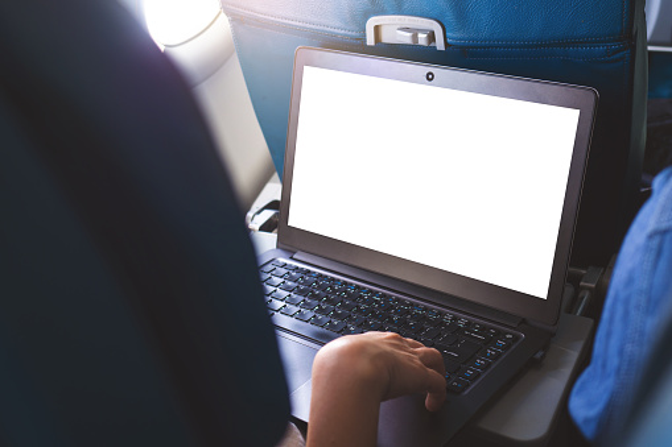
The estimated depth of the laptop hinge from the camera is 1.3 m.
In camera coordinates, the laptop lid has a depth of 1.2 m.
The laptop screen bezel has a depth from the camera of 1.2 m.
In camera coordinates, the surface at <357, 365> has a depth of 1.0 m.
